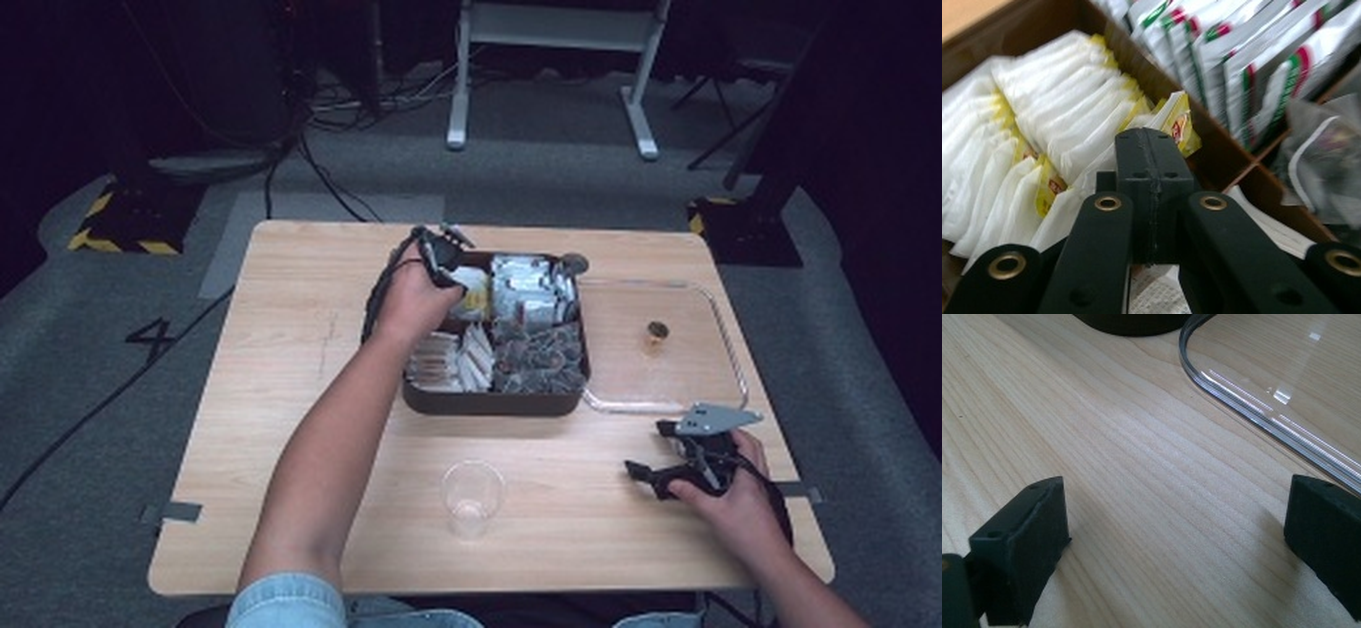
Q1. Report the point-to-point distance between the yellow tag located at (1179, 122) and point (1172, 89). Use centimetres. Number only.
A1. 1.6

Q2. Of the two, point (1211, 183) and point (1034, 112), which one is farther back?
A2. point (1211, 183)

Q3. How much is the distance from point (1270, 56) to point (948, 27)? Use centimetres. Number only.
A3. 20.4

Q4. the camera and the yellow tag located at (1179, 122) less than 8.5 cm apart?
A4. No.

